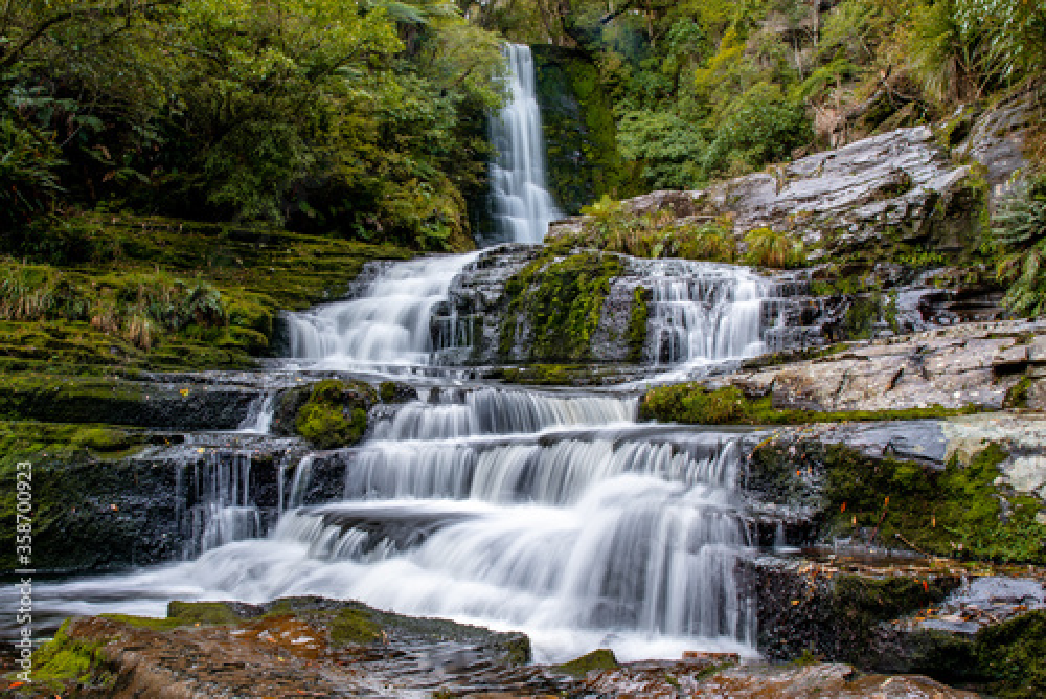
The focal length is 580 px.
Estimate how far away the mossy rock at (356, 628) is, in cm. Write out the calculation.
Opposite edges: (329, 629), (382, 629)
Real span ≈ 29.8 cm
Apparent span = 382 - 329 = 53 px
Distance = focal length * real span / apparent span = 580 * 29.8 / 53 = 326.1 cm
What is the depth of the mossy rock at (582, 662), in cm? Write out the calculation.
Opposite edges: (555, 670), (615, 655)
Real span ≈ 32.3 cm
Apparent span = sqrt((615 - 555)^2 + (670 - 655)^2) = 62 px
Distance = focal length * real span / apparent span = 580 * 32.3 / 62 = 302.2 cm
